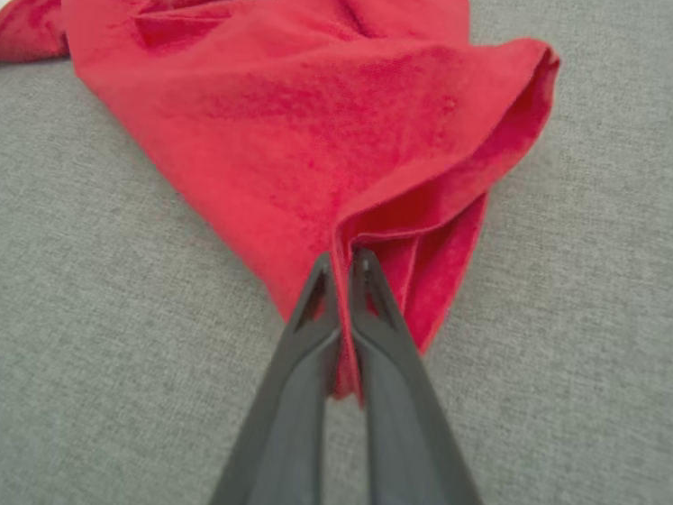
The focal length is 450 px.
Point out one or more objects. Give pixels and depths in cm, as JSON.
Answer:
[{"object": "garment", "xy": [294, 84], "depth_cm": 13.4}]

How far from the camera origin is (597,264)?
136mm

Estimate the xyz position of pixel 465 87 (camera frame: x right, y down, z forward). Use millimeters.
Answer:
(37, -47, 124)

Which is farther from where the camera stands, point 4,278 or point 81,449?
point 4,278

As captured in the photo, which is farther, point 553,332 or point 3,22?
point 3,22

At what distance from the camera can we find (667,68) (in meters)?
0.181

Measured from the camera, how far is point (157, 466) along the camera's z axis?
12.5 cm

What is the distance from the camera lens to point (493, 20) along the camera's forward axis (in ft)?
0.688

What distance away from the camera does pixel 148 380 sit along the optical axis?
0.446ft

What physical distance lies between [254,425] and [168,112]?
0.116 meters

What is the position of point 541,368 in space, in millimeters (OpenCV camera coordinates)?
(56, 31, 123)

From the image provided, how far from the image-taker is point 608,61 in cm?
18.6

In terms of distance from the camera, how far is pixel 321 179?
13.0 centimetres

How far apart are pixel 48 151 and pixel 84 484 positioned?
140 mm

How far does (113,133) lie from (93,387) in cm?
11.0

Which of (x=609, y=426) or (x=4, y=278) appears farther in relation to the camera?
(x=4, y=278)

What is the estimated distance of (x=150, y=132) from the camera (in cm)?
14.6

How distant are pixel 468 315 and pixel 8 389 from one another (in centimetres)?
14.8
